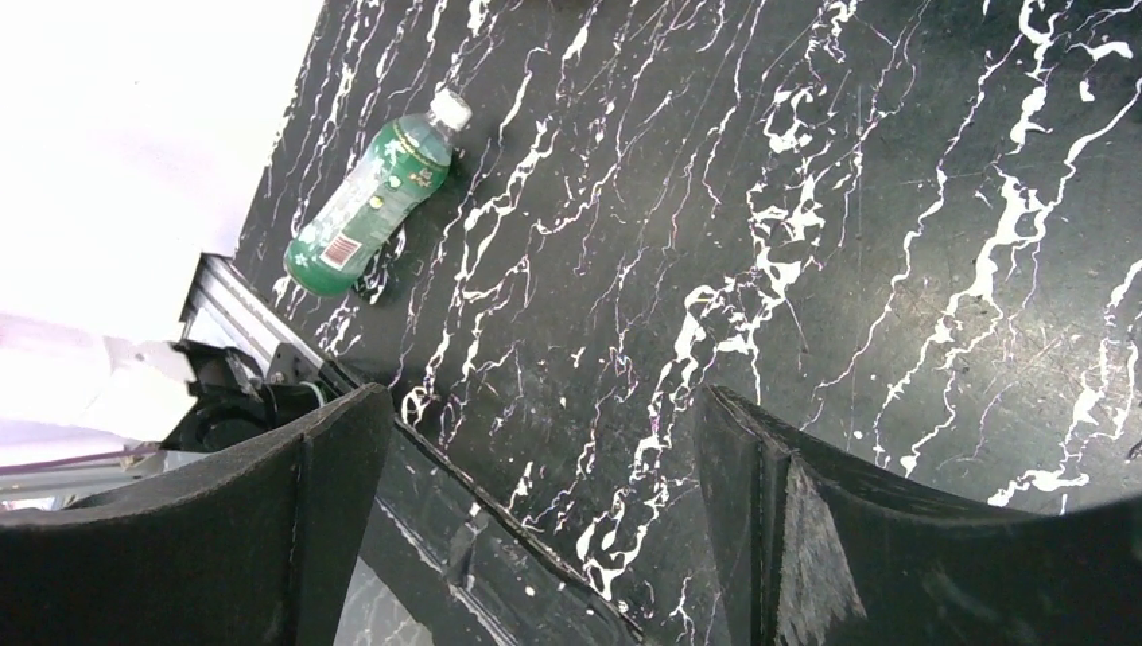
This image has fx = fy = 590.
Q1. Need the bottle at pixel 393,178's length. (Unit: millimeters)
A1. 217 mm.

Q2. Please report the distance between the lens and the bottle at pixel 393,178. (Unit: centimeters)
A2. 47 cm.

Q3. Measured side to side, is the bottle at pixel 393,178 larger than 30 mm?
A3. Yes.

